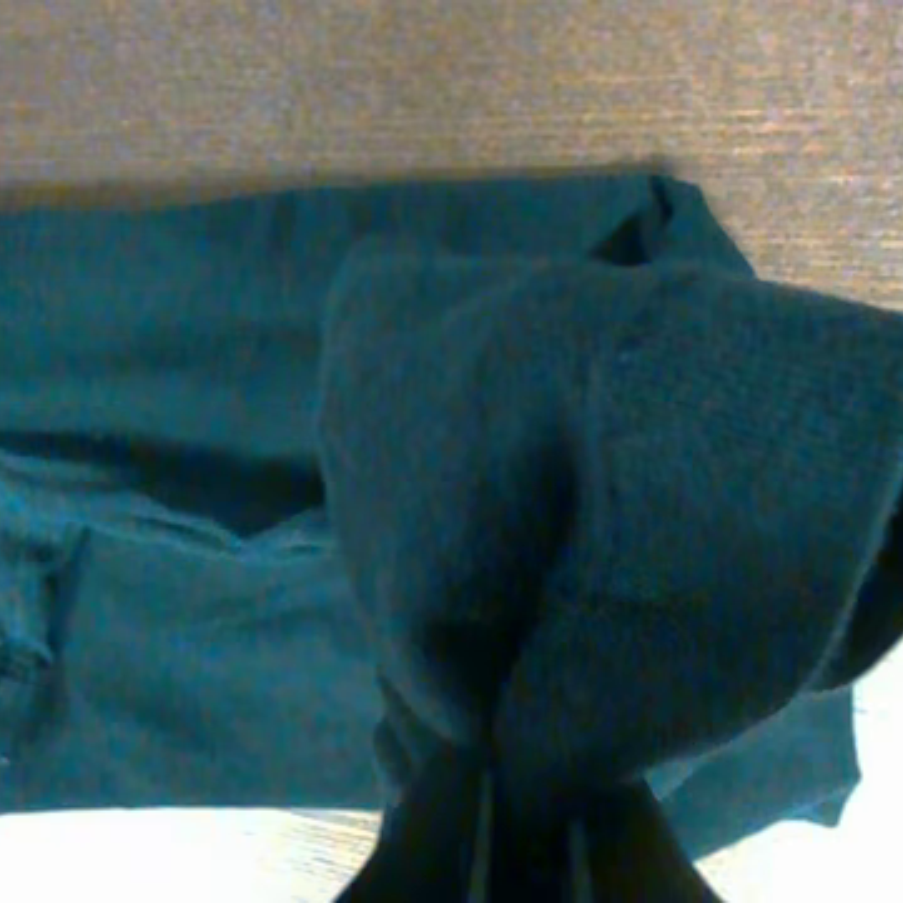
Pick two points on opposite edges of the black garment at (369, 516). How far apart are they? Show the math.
True size ≈ 15.4 cm
Edges: (369, 189), (369, 806)
Size in the image = 806 − 189 = 617 px
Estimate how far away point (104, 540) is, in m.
0.22
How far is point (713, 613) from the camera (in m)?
0.09
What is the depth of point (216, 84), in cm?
20.8
